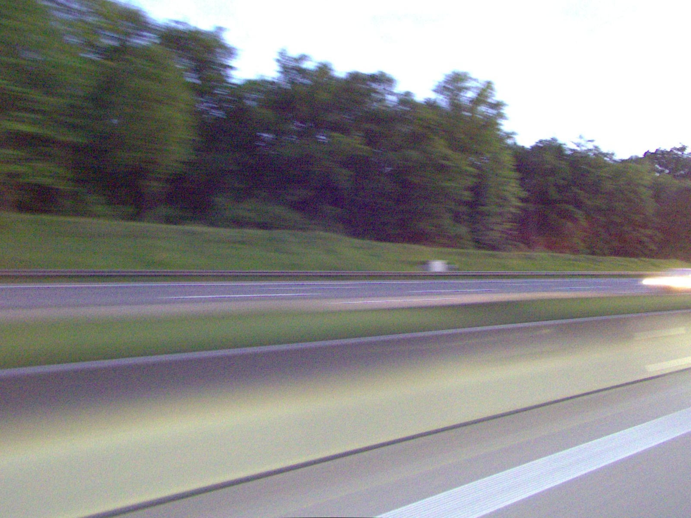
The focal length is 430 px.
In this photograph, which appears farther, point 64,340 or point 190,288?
point 190,288

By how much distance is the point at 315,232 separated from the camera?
38766 mm

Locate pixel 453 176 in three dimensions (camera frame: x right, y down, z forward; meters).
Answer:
(11.99, -8.85, 47.79)

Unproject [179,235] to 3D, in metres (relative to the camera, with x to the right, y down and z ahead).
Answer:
(-12.52, -1.70, 31.76)

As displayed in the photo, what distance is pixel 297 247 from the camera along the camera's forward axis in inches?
1398

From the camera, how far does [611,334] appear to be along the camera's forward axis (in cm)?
570

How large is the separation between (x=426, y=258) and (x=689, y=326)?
116 ft

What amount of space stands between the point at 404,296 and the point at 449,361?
48.6 feet

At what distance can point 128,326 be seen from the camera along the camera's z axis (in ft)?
13.4

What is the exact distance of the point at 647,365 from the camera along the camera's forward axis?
6.02 m

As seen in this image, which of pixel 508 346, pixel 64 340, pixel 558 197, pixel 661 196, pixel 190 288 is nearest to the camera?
pixel 64 340

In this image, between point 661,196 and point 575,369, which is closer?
point 575,369

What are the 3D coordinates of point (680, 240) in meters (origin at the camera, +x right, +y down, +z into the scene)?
(57.37, -3.02, 74.33)

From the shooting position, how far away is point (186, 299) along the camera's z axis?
15529 mm

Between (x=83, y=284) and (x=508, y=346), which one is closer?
(x=508, y=346)

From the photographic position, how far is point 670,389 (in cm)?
544

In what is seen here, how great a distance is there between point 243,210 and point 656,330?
1503 inches

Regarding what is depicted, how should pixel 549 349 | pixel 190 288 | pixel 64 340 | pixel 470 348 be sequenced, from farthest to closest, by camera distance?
pixel 190 288
pixel 549 349
pixel 470 348
pixel 64 340

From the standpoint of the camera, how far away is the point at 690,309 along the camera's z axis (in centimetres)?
744

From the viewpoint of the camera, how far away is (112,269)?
2417 cm

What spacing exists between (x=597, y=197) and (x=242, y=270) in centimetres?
6451

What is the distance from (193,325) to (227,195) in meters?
39.6

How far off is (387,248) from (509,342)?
1465 inches
